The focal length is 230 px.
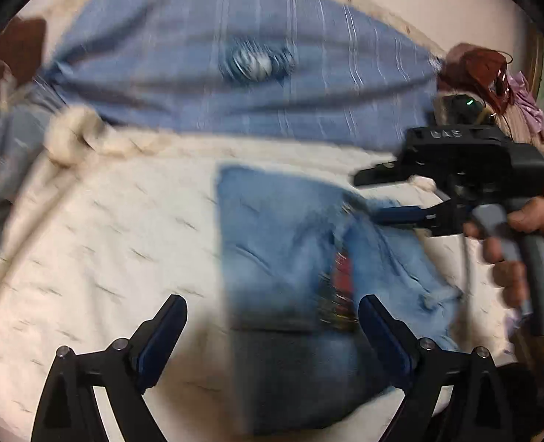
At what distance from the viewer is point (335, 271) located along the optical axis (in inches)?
6.13

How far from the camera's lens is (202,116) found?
0.399 meters

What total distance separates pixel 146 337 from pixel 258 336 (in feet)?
0.226

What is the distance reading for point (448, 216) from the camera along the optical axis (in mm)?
174

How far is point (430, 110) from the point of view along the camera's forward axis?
20.13 inches

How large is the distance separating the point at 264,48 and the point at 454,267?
1.780 ft

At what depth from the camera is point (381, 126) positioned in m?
0.487

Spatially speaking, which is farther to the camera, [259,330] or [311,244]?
[311,244]

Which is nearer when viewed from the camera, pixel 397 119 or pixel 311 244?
pixel 311 244

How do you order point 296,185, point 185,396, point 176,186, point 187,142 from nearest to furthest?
point 185,396, point 296,185, point 176,186, point 187,142

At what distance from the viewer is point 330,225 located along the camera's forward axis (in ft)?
0.633

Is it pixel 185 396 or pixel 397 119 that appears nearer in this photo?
pixel 185 396

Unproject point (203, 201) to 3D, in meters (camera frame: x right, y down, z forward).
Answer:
(-0.080, -0.024, 0.256)

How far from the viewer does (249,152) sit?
1.210ft

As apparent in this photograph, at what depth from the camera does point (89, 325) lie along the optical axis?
0.122 m

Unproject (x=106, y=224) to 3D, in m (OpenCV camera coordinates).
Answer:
(-0.181, 0.001, 0.199)

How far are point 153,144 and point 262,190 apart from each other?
0.262m

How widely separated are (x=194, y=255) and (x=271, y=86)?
0.390 metres

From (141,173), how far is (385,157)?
19.89 inches

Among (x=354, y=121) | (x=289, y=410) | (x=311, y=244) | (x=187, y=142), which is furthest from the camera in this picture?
(x=354, y=121)

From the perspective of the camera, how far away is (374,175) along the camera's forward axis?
7.46 inches

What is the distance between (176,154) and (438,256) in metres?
0.437

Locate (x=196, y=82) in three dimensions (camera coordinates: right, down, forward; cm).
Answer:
(-14.5, -27.3, 36.4)
